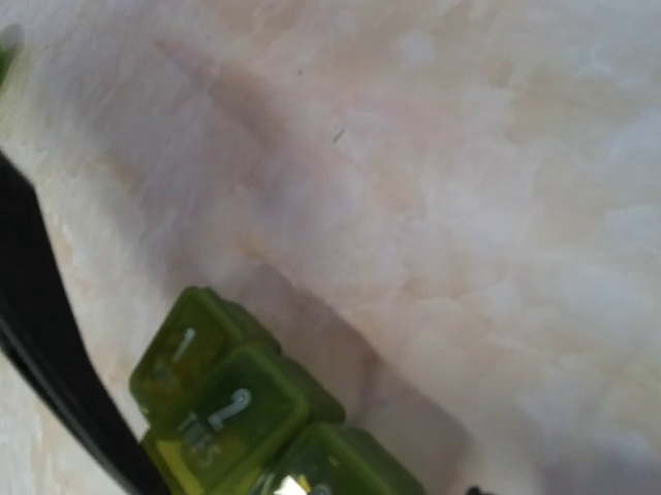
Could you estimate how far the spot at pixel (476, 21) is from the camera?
About 15.3 cm.
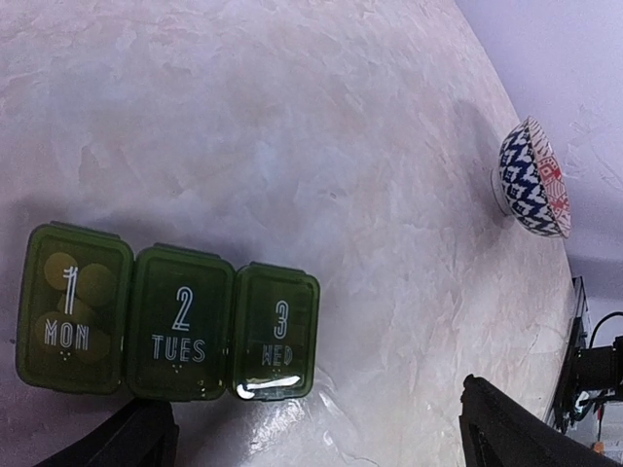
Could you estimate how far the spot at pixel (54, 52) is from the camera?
About 9.3 cm.
